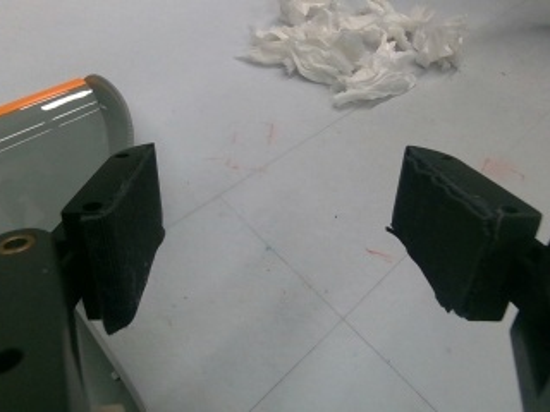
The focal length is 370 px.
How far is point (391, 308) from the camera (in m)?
0.18
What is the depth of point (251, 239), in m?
0.20
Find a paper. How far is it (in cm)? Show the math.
Pixel: (358, 47)
Endpoints: (250, 53), (459, 53)
Span in pixels = 459 − 250 = 209 px
Real span ≈ 17.2 cm
Depth = focal length × real span / span in pixels = 370 × 17.2 / 209 = 30.4 cm
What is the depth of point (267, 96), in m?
0.27
